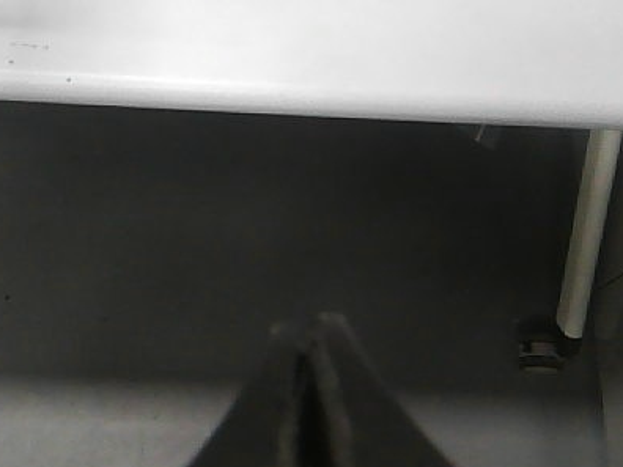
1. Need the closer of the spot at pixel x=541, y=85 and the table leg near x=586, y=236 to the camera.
the spot at pixel x=541, y=85
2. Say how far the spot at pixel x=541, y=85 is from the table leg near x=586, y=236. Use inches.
23.9 in
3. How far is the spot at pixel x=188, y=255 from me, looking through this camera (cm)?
117.7 cm
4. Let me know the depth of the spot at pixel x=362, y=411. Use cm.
8.7 cm
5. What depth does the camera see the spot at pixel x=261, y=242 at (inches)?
46.7 in
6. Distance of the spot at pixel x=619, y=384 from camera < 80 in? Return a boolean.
true
